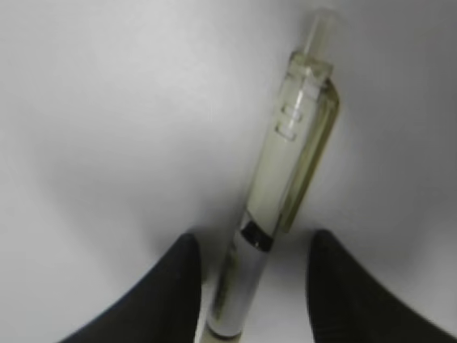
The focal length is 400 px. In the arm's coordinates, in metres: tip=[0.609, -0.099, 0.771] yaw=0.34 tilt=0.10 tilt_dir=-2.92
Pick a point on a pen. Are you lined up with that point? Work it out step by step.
Pen: at (259, 243)
Where the gripper would land: (256, 262)
Offset right in the picture ≈ 0.002 m
Offset up in the picture ≈ 0.013 m
Picture right, in the arm's axes = (cos(yaw), sin(yaw)) = (cos(0.34), sin(0.34)) = (0.943, 0.333)
Picture up, in the arm's axes = (-sin(yaw), cos(yaw)) = (-0.333, 0.943)
Move = offset right × picture right + offset up × picture up = 0.002 × (0.943, 0.333) + 0.013 × (-0.333, 0.943) = (-0.002, 0.013) m
New position = tip + move = (0.609, -0.099) + (-0.002, 0.013) = (0.607, -0.086) m
Distance to move = √((-0.002)² + 0.013²) = 0.013 m
Lined up (within 0.02 m)? 0.013 < 0.02, so yes
